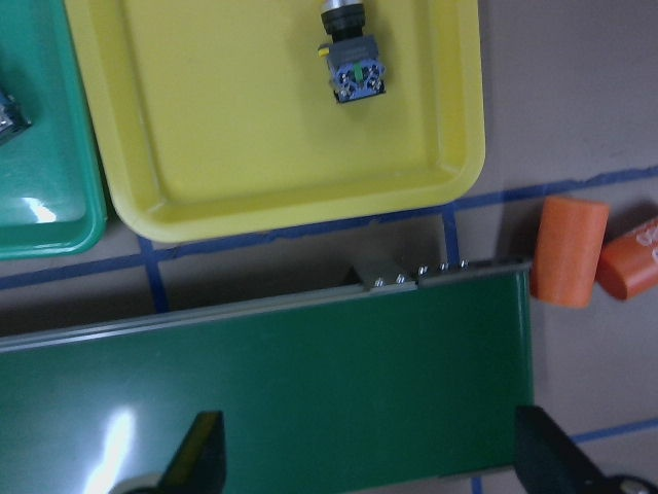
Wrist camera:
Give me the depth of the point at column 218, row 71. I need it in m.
around 0.339 metres
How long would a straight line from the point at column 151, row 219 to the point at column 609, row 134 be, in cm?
around 35.1 centimetres
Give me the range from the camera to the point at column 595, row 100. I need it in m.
around 0.366 metres
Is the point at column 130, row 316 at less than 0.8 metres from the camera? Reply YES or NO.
YES
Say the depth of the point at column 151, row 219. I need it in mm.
around 332 millimetres
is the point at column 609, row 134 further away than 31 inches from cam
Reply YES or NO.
NO
